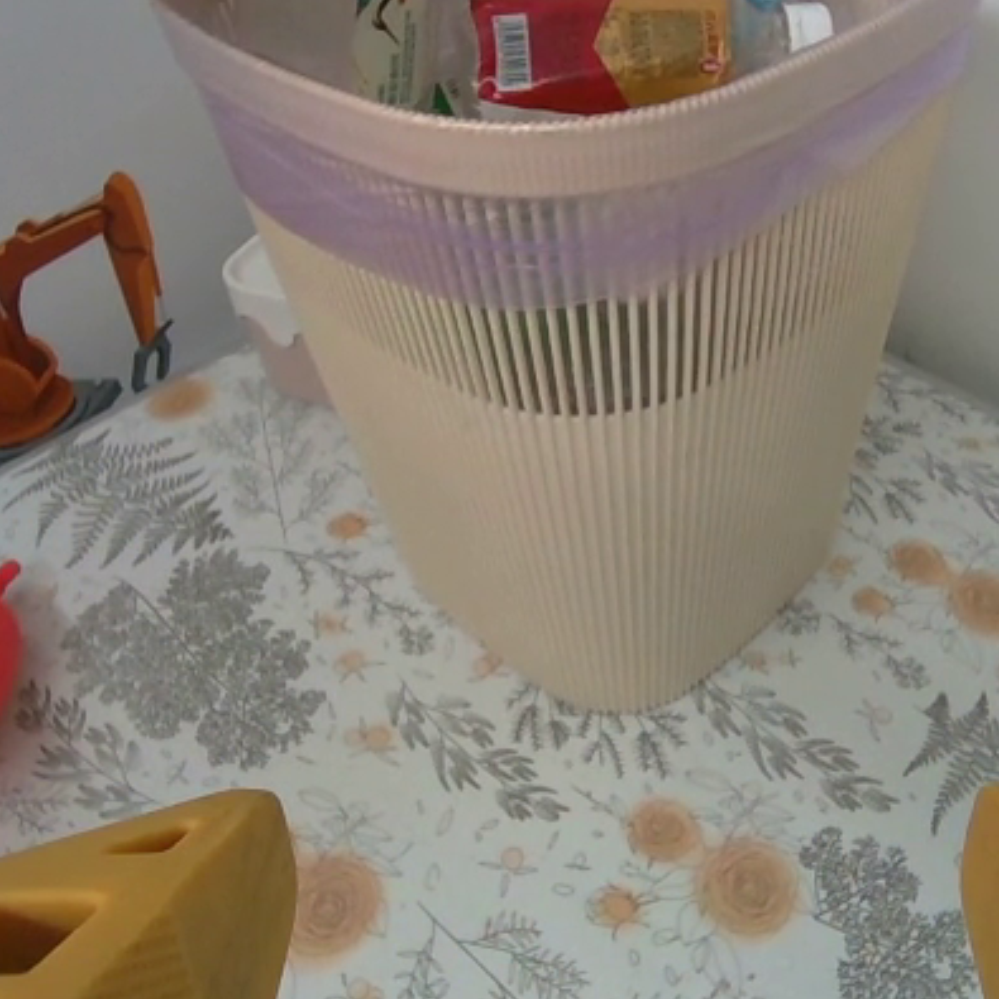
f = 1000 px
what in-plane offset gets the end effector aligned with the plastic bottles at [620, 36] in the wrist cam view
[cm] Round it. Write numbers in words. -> Left zero centimetres / up six centimetres.
